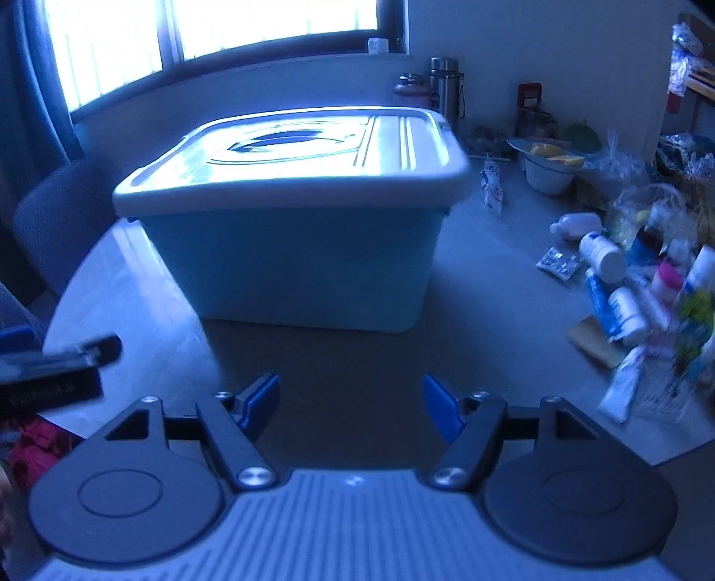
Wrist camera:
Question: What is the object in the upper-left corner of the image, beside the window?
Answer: A dark blue curtain.

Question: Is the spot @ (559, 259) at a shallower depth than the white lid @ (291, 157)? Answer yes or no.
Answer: No

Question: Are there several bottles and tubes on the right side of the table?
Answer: Yes, there are.

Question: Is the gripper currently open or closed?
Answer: The gripper is open.

